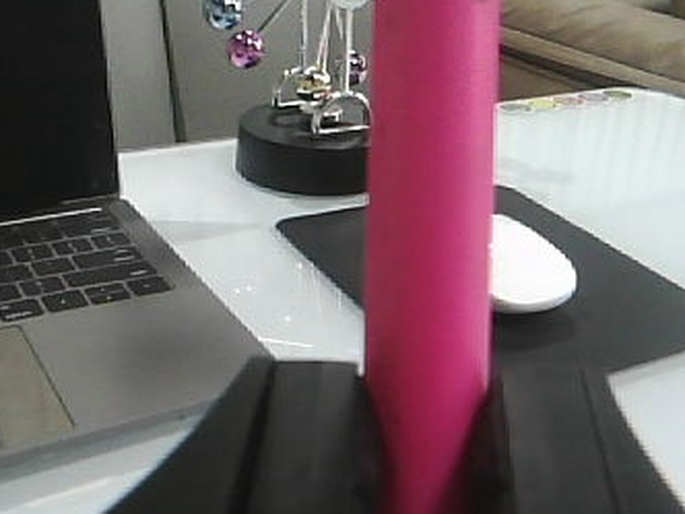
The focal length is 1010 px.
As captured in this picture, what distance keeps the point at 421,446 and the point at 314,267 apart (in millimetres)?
423

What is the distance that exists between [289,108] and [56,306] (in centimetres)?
25.5

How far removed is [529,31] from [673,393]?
1.185m

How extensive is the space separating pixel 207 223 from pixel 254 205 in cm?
3.6

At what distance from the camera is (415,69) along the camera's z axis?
0.104 metres

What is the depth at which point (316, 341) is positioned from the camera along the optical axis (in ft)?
1.516

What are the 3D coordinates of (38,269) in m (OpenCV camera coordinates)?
(-0.143, 0.005, 0.494)

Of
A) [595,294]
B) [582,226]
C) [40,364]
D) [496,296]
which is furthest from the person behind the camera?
[582,226]

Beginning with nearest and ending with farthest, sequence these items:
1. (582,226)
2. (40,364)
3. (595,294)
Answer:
(40,364) < (595,294) < (582,226)

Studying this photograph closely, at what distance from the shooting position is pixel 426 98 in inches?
4.08

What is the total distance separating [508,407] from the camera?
103 millimetres

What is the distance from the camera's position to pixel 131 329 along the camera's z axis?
1.469 ft

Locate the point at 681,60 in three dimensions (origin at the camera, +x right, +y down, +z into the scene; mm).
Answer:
(459, -265, 1332)

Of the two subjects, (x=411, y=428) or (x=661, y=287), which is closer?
(x=411, y=428)

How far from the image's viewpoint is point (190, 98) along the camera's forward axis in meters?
0.881

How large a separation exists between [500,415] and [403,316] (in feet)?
0.048

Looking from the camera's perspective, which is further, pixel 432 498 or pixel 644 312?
pixel 644 312

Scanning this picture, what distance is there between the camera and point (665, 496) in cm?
9.1

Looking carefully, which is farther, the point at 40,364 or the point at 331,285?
the point at 331,285

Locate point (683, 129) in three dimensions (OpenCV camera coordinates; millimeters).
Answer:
(269, -100, 776)

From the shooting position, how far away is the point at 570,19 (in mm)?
1495

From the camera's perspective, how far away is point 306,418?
0.105m
